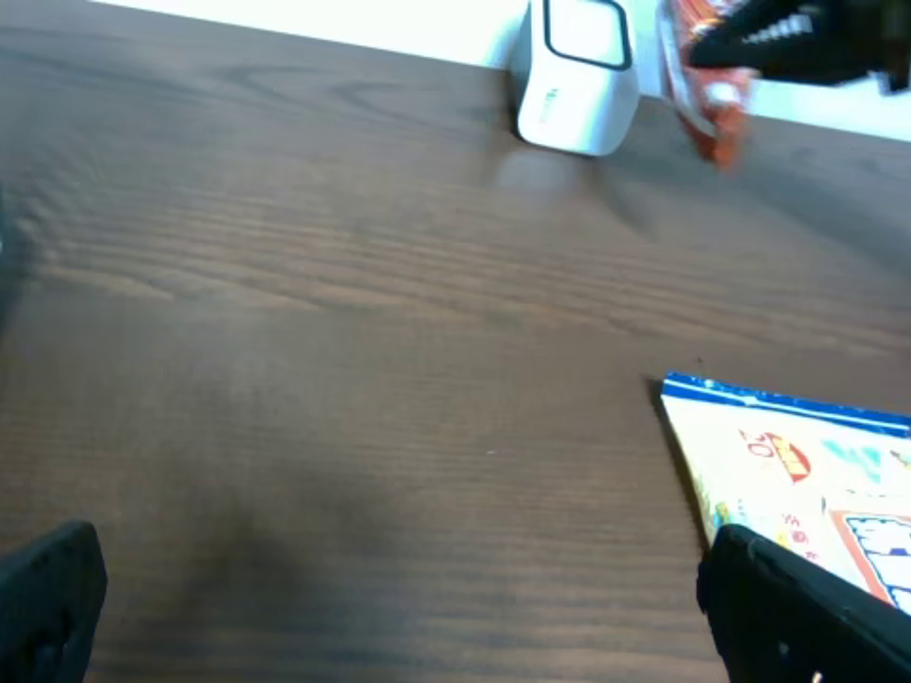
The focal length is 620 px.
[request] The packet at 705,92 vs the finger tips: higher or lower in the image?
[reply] The packet at 705,92 is higher in the image.
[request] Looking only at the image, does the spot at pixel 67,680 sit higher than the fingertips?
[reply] No.
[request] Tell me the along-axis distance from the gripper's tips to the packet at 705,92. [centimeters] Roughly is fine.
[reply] The remaining forward travel before the fingers are even with the packet at 705,92 is 31 centimeters.
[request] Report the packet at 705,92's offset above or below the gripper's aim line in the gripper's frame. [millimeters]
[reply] For the arm to point straight at the packet at 705,92, its up/down shift in the gripper's frame is 47 millimeters up.
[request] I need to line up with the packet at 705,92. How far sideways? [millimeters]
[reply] The side offset from the fingertips to the packet at 705,92 works out to 177 millimeters to the right.
